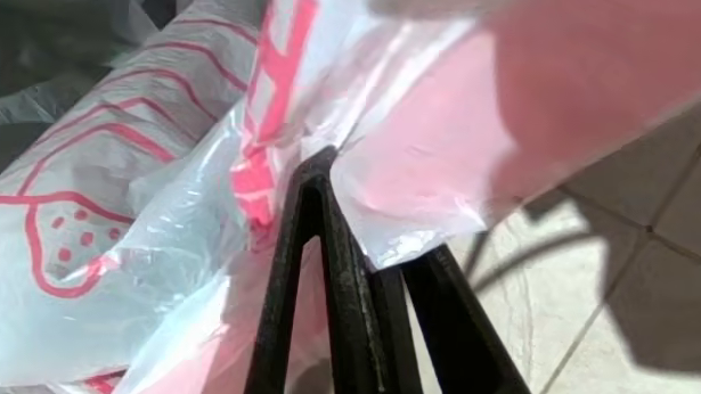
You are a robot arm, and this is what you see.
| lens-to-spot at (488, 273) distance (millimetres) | 403 |
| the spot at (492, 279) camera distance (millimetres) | 401 |
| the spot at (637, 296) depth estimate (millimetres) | 363 |
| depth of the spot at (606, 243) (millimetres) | 369 |
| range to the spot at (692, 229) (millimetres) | 346 |
